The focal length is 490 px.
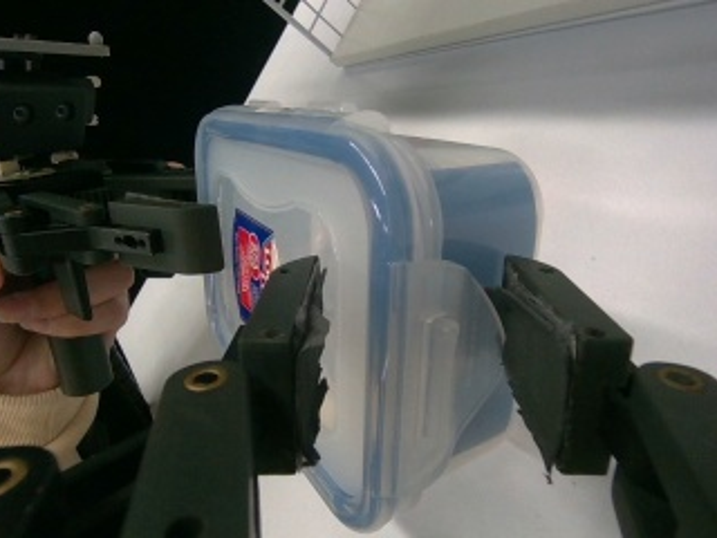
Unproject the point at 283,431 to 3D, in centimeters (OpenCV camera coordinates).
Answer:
(-1.1, 2.4, 7.2)

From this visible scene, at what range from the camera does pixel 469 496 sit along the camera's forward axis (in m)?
0.164

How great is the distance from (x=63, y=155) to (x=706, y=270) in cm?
25.3

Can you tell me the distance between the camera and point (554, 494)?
0.475ft

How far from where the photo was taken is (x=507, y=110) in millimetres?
218

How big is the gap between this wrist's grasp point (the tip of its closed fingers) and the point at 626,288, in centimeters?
8.3

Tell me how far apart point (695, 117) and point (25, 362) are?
320mm

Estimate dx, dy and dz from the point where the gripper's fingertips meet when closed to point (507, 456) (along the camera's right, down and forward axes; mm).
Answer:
(38, 54, 48)

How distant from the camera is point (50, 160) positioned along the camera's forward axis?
0.216m

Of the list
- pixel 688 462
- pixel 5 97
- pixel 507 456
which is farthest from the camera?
pixel 5 97

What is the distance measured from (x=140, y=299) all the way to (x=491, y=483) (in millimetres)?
411

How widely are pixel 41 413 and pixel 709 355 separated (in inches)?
12.13

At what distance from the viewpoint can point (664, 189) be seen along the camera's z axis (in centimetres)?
15.3

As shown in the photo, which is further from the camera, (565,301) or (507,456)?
(507,456)

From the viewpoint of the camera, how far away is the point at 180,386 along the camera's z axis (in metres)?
0.065

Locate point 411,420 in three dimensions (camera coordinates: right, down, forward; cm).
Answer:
(1.0, 2.7, 8.7)

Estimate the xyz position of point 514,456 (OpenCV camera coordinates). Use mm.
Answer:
(51, 62, 158)

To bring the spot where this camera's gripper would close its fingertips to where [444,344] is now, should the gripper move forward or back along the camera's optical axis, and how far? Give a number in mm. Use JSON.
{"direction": "back", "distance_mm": 26}

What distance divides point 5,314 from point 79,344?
37 mm

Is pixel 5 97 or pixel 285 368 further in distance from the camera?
pixel 5 97

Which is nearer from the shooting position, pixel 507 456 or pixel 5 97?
pixel 507 456

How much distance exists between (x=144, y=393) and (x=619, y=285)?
1.187ft

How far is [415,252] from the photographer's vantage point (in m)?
0.081

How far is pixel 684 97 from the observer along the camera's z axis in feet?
0.521

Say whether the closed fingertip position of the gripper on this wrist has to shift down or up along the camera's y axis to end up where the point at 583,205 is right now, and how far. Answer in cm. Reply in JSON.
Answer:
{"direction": "up", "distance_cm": 3.1}

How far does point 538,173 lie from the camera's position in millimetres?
193

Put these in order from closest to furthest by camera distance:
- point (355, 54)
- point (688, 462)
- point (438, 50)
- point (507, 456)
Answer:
1. point (688, 462)
2. point (507, 456)
3. point (438, 50)
4. point (355, 54)
